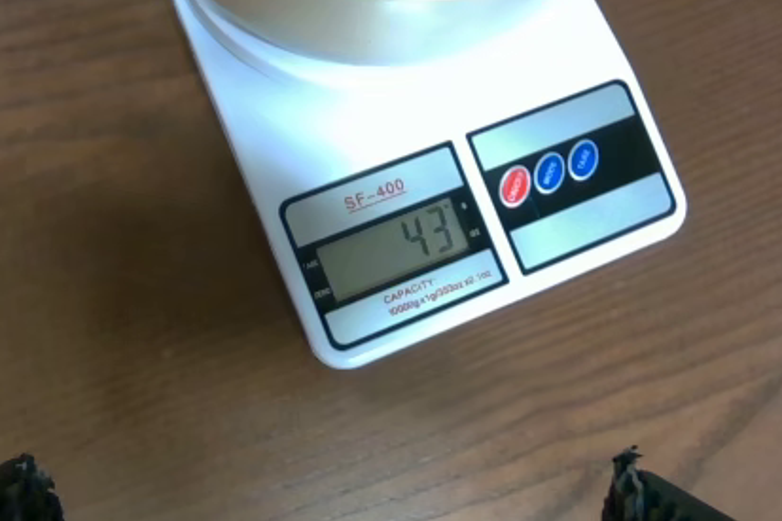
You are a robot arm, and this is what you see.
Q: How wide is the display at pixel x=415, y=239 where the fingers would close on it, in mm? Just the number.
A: 20
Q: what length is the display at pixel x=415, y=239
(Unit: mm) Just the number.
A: 51
